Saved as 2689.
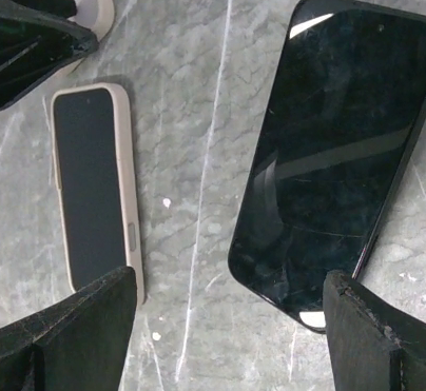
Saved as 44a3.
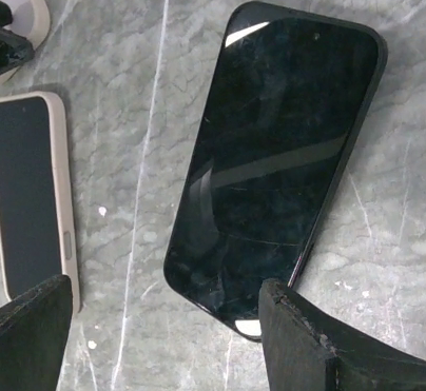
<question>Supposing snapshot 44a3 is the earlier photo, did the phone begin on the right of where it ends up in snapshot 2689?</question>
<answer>No.</answer>
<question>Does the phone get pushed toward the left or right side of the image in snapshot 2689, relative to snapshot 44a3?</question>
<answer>Right.</answer>
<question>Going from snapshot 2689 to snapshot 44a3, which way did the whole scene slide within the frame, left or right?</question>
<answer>Left.</answer>
